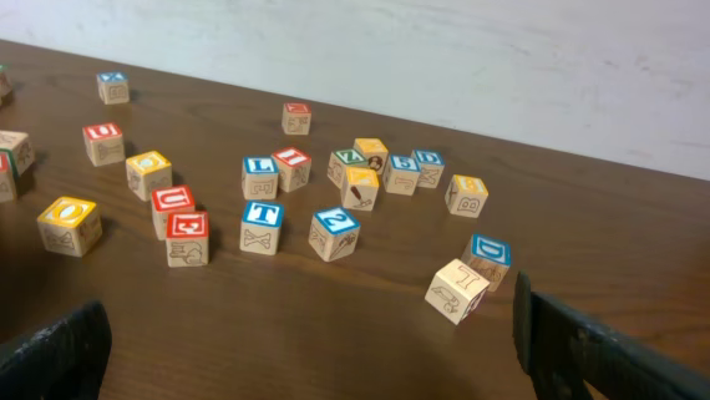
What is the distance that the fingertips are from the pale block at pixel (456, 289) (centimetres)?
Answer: 22.7
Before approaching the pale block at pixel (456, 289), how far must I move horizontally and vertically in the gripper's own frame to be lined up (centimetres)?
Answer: right 10.6 and down 11.7
